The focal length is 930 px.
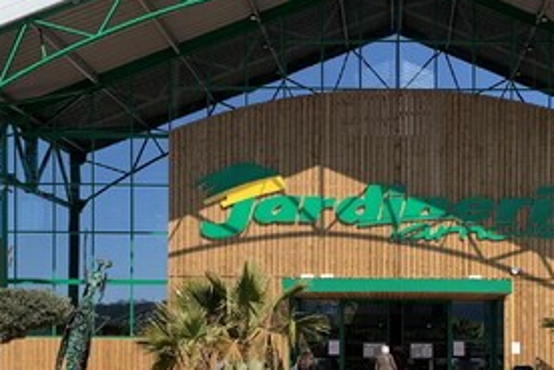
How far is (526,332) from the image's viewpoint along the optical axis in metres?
22.1

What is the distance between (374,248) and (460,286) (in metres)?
2.33

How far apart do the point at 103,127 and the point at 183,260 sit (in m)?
4.56

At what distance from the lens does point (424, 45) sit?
2393cm

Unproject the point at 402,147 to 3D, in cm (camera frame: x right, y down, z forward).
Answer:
(312, -93, 2308)

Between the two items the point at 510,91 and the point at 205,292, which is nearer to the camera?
the point at 205,292

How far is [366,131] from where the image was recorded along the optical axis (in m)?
23.3

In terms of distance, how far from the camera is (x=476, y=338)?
2400cm

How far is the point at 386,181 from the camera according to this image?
75.4 feet

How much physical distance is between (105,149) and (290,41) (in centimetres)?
572

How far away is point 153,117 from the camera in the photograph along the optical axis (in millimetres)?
25653

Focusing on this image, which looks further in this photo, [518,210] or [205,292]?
[518,210]

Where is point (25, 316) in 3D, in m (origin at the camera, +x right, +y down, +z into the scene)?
(-3.22, 1.70, 12.52)

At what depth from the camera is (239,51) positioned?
80.6 feet

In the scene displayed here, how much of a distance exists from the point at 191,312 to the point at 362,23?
41.5 feet

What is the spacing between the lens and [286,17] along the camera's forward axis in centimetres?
2382

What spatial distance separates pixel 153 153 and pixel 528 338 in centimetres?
1065

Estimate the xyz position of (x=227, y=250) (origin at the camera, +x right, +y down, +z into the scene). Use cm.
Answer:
(-119, 162, 2336)

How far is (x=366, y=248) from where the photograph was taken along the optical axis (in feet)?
74.9

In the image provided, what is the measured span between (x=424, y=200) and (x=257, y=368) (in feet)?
46.7

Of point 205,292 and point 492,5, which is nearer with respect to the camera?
point 205,292
